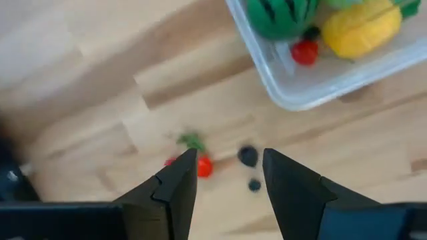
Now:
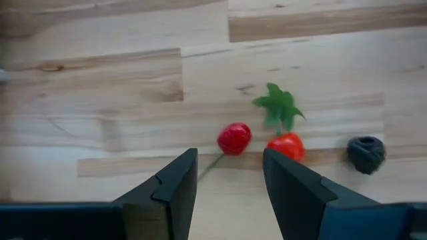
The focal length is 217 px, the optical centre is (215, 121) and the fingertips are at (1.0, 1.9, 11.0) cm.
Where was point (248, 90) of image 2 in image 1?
[171, 135]
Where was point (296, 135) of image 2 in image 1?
[206, 155]
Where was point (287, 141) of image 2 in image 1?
[200, 162]
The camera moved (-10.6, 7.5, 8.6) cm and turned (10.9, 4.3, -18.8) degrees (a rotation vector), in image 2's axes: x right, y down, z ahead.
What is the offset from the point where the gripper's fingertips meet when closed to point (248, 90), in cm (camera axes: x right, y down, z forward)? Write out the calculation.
Same point in image 1: (171, 135)
Lens distortion: small
Corrected for the turn = (171, 135) rotated by (-10.9, -4.3, 18.8) degrees = (144, 159)
Shift in x = 144 - 248 = -104 px
Pixels from centre = 144 - 215 = -71 px
Depth = (focal length × move right - pixels from centre × move ahead) / shift = (217 × (-10.6) - (-71) × 8.6) / (-104) = (-2300.2 - (-610.6)) / (-104) = -1689.6 / (-104) = 16.2 cm
Right of the camera = (x - centre x) × depth / focal length = (248 - 215) × 16.2 / 217 = 2.5 cm
Down from the camera = (y - centre y) × depth / focal length = (90 - 121) × 16.2 / 217 = -2.3 cm
Offset = (right, down, depth) - fingertips = (2.5, -2.3, 16.2) - (1.0, 1.9, 11.0) = (1.5, -4.2, 5.2) cm
Between the fingers? no
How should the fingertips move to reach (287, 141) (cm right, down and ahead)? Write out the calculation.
Same point in image 1: (200, 162)
Lens distortion: small
Corrected for the turn = (200, 162) rotated by (-10.9, -4.3, 18.8) degrees = (162, 196)
Shift in x = 162 - 287 = -125 px
Pixels from centre = 162 - 215 = -53 px
Depth = (focal length × move right - pixels from centre × move ahead) / shift = (217 × (-10.6) - (-53) × 8.6) / (-125) = (-2300.2 - (-455.8)) / (-125) = -1844.4 / (-125) = 14.8 cm
Right of the camera = (x - centre x) × depth / focal length = (287 - 215) × 14.8 / 217 = 4.9 cm
Down from the camera = (y - centre y) × depth / focal length = (141 - 121) × 14.8 / 217 = 1.4 cm
Offset = (right, down, depth) - fingertips = (4.9, 1.4, 14.8) - (1.0, 1.9, 11.0) = (3.9, -0.5, 3.8) cm
Between the fingers? no
